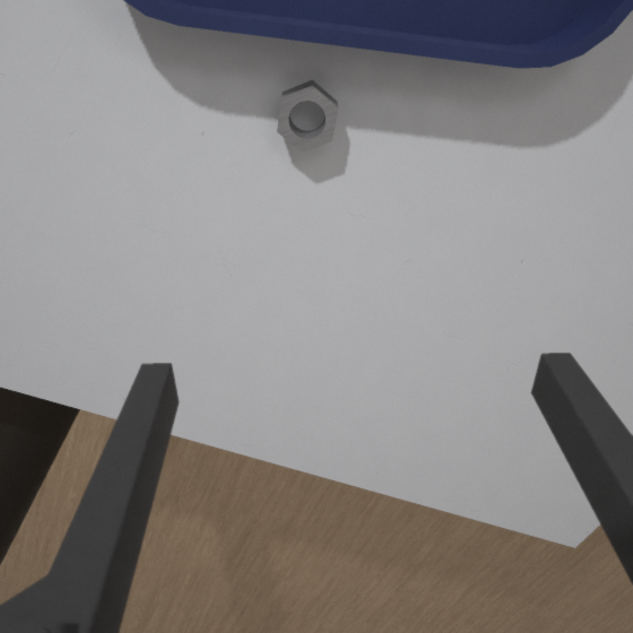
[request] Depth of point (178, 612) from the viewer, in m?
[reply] 2.168 m
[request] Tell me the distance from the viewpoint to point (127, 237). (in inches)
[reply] 11.7 in
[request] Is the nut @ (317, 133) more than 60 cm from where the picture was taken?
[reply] no
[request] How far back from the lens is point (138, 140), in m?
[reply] 0.269 m
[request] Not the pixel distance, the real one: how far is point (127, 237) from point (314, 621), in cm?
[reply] 228.0 cm
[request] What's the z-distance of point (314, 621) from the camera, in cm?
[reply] 220.8 cm
